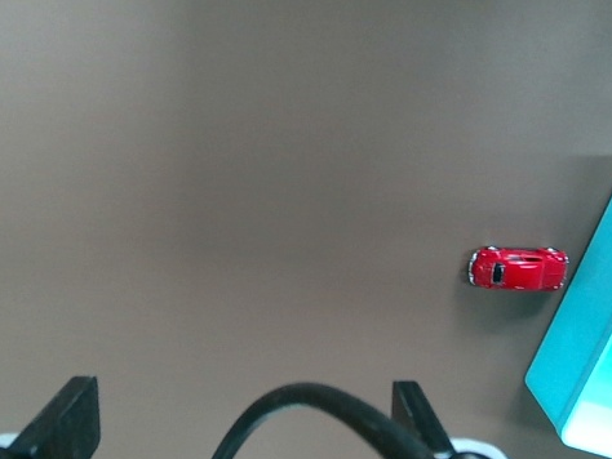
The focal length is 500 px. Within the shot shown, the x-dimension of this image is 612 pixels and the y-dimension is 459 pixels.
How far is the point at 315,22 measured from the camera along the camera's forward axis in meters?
0.485

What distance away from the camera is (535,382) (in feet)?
1.905

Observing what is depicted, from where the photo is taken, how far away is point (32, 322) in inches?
21.88

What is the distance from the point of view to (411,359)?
589mm

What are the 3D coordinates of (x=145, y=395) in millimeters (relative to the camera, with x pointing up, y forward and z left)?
(-195, 586, 189)

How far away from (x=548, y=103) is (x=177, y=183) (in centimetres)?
39.4

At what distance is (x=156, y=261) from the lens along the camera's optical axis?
54.2 cm

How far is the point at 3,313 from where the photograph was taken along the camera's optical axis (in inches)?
21.70

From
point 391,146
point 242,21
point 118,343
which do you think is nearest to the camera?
point 242,21

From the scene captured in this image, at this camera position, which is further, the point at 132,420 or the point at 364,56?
the point at 132,420

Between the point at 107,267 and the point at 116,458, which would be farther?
the point at 116,458

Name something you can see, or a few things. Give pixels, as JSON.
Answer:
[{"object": "black cable", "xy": [320, 395]}]

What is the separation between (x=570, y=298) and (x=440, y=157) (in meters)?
0.215

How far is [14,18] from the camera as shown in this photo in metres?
0.470

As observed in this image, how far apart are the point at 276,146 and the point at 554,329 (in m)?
0.373

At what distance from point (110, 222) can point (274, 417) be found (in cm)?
29.5

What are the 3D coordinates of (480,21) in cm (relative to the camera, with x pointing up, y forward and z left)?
(20.8, 49.4, -17.4)

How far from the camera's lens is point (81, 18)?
0.473 metres
